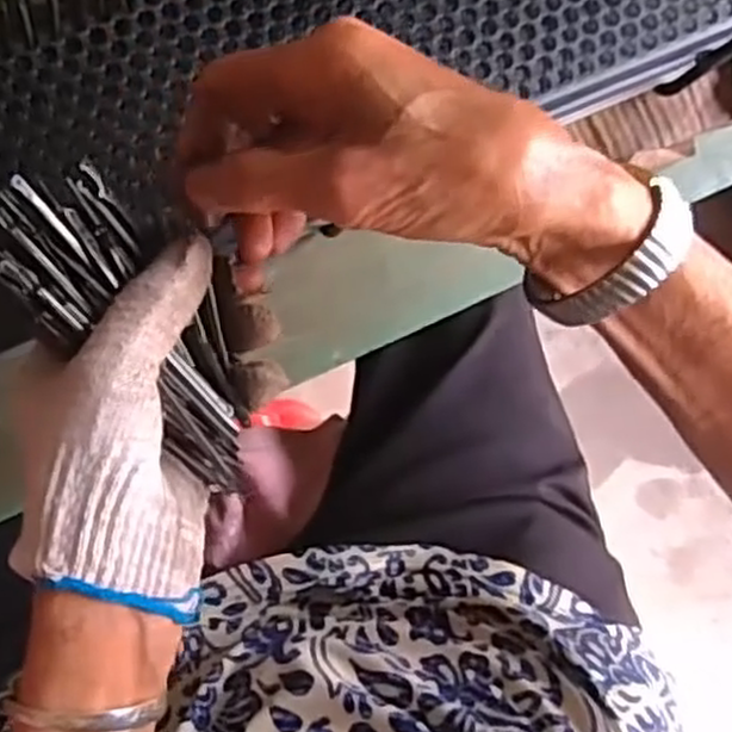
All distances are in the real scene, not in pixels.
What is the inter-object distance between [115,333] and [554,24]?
0.277 meters

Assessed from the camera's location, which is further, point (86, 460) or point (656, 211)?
point (656, 211)

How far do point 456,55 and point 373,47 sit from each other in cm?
15.5

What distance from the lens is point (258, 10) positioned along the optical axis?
1.299 feet

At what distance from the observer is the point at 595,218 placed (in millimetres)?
287

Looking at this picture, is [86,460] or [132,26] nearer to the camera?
[86,460]

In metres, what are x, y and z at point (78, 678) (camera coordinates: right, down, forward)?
(-0.092, 0.099, 0.267)

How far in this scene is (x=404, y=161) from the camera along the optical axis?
0.899 ft

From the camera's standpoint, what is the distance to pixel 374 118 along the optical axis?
27.3 centimetres

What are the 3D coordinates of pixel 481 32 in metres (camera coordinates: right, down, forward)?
(0.052, -0.157, 0.424)

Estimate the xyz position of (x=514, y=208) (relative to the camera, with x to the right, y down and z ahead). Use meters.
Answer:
(0.044, -0.049, 0.278)

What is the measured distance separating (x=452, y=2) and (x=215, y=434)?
0.787 ft

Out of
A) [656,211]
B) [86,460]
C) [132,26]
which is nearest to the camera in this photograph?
[86,460]

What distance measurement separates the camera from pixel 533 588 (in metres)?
0.493

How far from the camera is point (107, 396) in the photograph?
0.273m

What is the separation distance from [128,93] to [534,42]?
0.196 meters

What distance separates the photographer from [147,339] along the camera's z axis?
285 mm

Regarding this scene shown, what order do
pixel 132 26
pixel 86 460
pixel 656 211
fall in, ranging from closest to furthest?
pixel 86 460, pixel 656 211, pixel 132 26

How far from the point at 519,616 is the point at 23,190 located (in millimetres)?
320

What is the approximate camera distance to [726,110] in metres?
0.547

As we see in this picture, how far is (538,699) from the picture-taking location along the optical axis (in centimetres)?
40.3

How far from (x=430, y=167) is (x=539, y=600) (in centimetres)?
29.4
